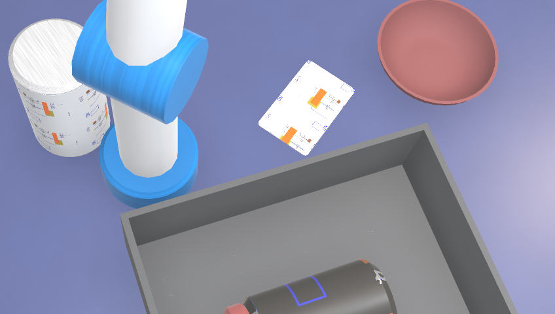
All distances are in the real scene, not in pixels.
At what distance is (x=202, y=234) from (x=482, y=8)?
0.370 meters

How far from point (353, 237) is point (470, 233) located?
106 millimetres

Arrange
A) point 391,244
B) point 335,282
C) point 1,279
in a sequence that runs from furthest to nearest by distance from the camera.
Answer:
1. point 391,244
2. point 1,279
3. point 335,282

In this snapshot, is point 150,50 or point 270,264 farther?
point 270,264

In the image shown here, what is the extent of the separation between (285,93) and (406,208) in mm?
154

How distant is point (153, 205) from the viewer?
0.611m

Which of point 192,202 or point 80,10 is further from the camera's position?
point 80,10

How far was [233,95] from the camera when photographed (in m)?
0.742

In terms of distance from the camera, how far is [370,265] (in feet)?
2.044

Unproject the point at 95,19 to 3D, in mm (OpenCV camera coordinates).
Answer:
(-116, -87, 512)

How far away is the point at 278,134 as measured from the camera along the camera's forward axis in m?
0.730

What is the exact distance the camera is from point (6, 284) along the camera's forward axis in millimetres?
649

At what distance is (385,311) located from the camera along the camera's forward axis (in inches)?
23.81

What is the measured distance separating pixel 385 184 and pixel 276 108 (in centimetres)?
12.1

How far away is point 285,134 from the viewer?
73.1 centimetres

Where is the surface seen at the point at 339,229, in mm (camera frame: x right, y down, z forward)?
(53, 63, 697)

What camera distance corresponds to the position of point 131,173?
2.173 ft
